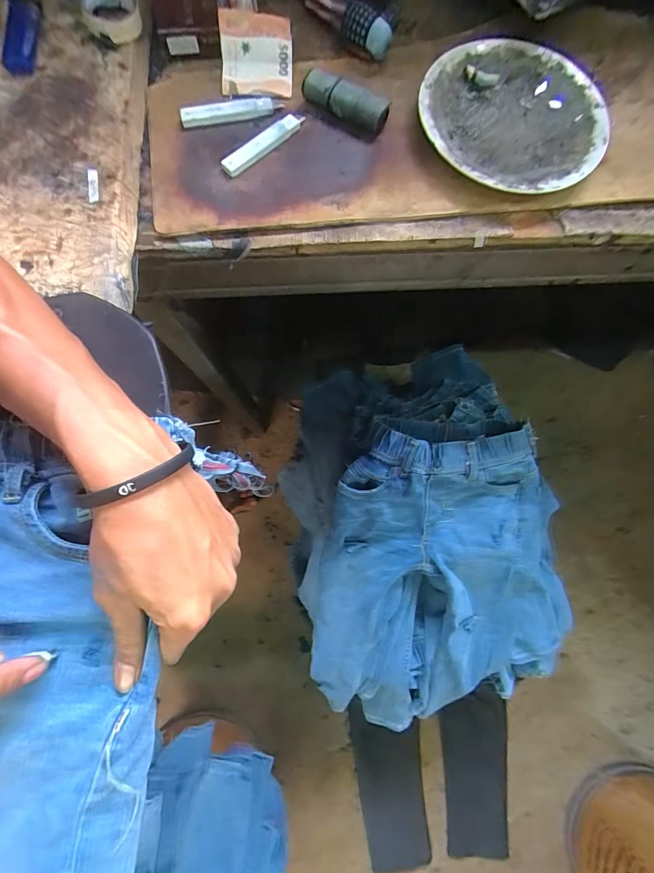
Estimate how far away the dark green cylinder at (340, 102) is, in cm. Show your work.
Edge pixels: (302, 80), (386, 122)
True size ≈ 8.6 cm
Apparent size = √((386 - 302)² + (122 - 80)²) = 94 px
Focal length ≈ 360 px
Depth = focal length · true size / apparent size = 360 · 8.6 / 94 = 32.9 cm
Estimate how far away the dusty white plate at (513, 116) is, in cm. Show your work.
Edge pixels: (418, 116), (610, 116)
True size ≈ 18.0 cm
Apparent size = 610 - 418 = 192 px
Depth = focal length · true size / apparent size = 360 · 18.0 / 192 = 33.8 cm
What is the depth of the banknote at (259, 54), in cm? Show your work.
Edge pixels: (251, 10), (251, 95)
True size ≈ 8.0 cm
Apparent size = 95 - 10 = 85 px
Depth = focal length · true size / apparent size = 360 · 8.0 / 85 = 33.9 cm
